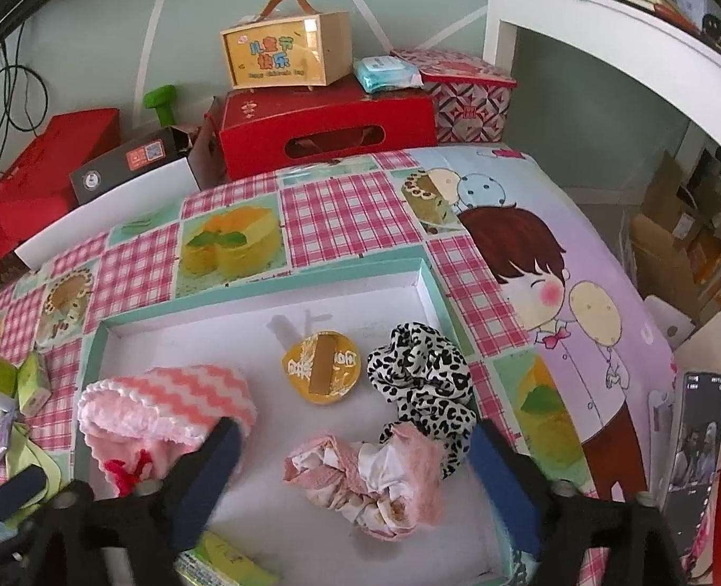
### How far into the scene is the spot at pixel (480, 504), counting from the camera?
0.161 m.

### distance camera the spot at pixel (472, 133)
0.565 m.

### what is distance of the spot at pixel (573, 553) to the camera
0.039 m.

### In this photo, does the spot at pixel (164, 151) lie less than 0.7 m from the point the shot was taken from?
Yep.

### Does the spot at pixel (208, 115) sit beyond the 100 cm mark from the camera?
Nope.

